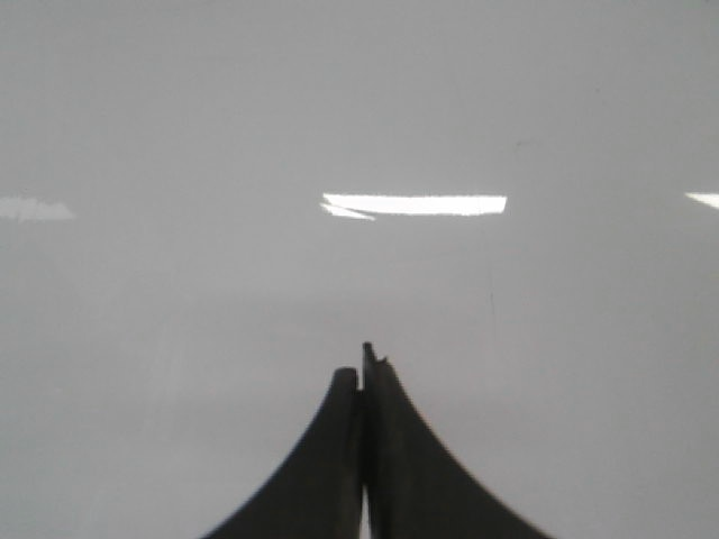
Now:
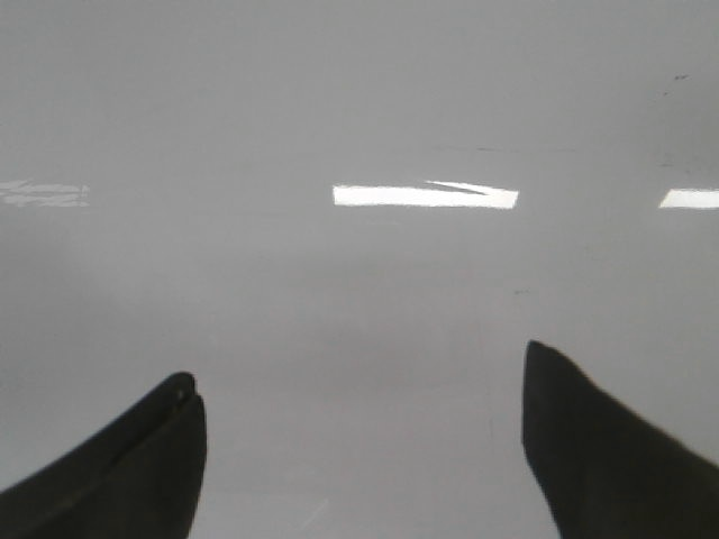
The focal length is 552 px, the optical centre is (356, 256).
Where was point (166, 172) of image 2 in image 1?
[117, 18]
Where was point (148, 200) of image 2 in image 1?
[97, 50]
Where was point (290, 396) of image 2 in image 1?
[261, 272]
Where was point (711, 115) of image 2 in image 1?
out of view
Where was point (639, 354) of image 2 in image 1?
[661, 208]
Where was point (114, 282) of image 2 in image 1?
[56, 146]
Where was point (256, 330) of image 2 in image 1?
[221, 197]
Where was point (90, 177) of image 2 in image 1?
[31, 27]
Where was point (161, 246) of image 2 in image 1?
[111, 103]
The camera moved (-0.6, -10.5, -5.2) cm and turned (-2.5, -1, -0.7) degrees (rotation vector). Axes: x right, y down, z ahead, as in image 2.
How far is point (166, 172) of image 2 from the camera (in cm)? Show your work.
Same point in image 1: (117, 18)
Lens distortion: small
Without the rotation = (117, 18) rotated by (2.5, 1, 0.7) degrees = (127, -12)
Parallax in y = -12 - 172 = -184 px
Pixels from centre = -12 - 256 = -268 px
Depth = (focal length * move down - pixels from centre * move ahead) / parallax = (552 * (-10.5) - (-268) * (-5.2)) / (-184) = (-5796 - 1393.6) / (-184) = -7189.6 / (-184) = 39.1 cm
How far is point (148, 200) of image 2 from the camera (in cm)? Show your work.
Same point in image 1: (97, 50)
Lens distortion: small
Without the rotation = (97, 50) rotated by (2.5, 1, 0.7) degrees = (107, 21)
Parallax in y = 21 - 200 = -179 px
Pixels from centre = 21 - 256 = -235 px
Depth = (focal length * move down - pixels from centre * move ahead) / parallax = (552 * (-10.5) - (-235) * (-5.2)) / (-179) = (-5796 - 1222) / (-179) = -7018 / (-179) = 39.2 cm
